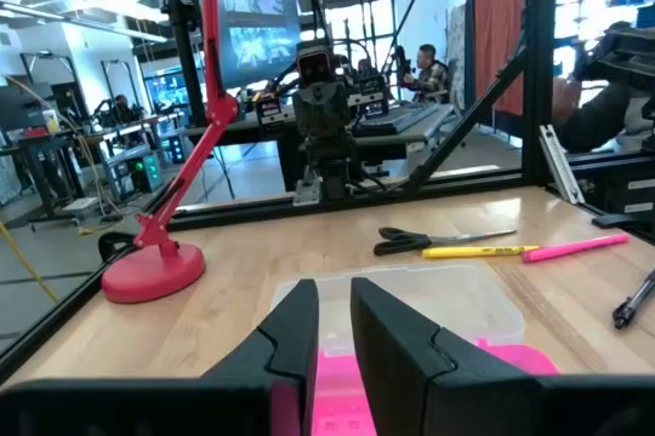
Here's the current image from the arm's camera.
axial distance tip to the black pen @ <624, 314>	20.6 centimeters
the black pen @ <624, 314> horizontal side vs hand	right
